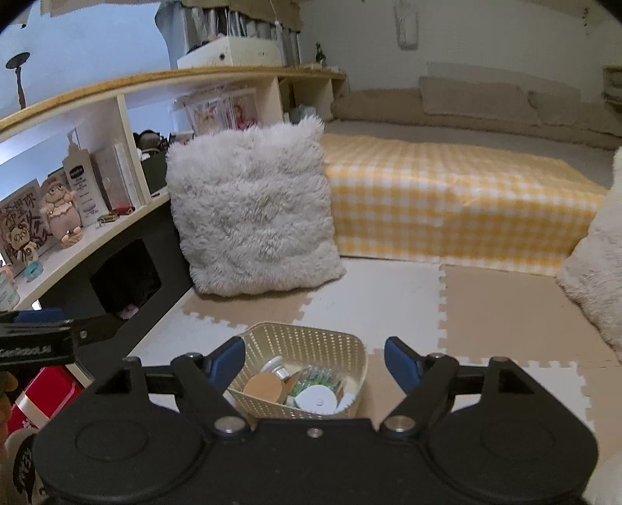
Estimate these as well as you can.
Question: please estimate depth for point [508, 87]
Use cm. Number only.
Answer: 127.3

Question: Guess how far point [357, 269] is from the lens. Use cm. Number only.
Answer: 69.0

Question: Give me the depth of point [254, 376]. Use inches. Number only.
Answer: 16.3

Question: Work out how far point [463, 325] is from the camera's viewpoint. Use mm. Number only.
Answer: 492

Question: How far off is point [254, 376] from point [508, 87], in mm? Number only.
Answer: 2058

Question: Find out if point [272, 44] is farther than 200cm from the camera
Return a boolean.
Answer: False

